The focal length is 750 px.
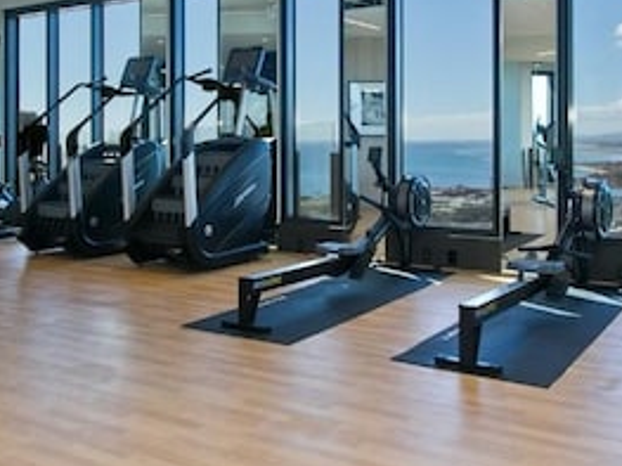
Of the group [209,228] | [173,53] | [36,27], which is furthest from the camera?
[36,27]

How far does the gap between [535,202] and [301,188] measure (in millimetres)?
2758

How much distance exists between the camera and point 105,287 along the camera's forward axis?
20.6 ft

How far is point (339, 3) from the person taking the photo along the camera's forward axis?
7779 mm

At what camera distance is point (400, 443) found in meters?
3.12

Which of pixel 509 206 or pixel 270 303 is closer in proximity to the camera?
pixel 270 303

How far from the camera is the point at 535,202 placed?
28.8 feet

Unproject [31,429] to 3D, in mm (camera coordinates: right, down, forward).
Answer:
(-1165, 801, 3290)

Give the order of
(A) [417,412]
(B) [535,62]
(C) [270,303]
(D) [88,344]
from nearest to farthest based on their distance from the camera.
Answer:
(A) [417,412] → (D) [88,344] → (C) [270,303] → (B) [535,62]

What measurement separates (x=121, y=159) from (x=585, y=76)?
14.9 ft

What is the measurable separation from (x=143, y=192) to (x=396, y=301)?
3153 mm

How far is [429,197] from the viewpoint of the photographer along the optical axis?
688cm

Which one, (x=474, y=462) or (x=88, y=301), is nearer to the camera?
(x=474, y=462)

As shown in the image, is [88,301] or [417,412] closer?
[417,412]

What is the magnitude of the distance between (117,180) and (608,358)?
522cm

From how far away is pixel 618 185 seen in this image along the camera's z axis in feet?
23.2

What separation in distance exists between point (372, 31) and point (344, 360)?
304 inches

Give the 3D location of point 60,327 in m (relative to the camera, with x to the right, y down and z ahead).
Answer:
(-1.61, 0.59, 4.97)

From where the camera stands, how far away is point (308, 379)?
12.9ft

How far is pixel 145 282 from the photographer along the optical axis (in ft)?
21.2

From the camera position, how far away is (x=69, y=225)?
7574 mm

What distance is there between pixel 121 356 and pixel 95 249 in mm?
3611

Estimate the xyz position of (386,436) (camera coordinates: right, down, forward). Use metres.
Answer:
(0.31, 0.81, 3.19)
